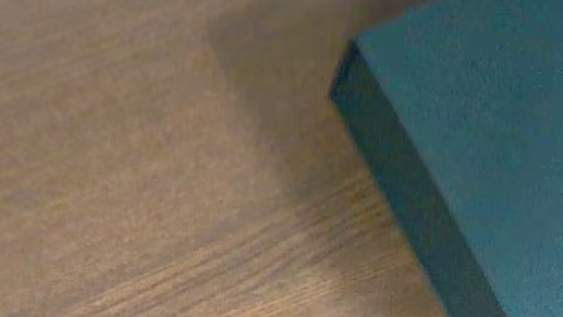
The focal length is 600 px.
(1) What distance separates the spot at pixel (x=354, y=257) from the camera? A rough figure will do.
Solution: Depth: 364 mm.
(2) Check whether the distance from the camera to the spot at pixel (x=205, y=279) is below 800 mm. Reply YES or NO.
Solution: YES
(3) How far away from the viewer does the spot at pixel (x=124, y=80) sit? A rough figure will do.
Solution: It's about 380 mm away.
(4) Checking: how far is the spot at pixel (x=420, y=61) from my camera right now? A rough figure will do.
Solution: Maybe 306 mm.
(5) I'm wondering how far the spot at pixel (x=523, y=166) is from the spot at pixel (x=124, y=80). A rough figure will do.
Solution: They're about 232 mm apart.
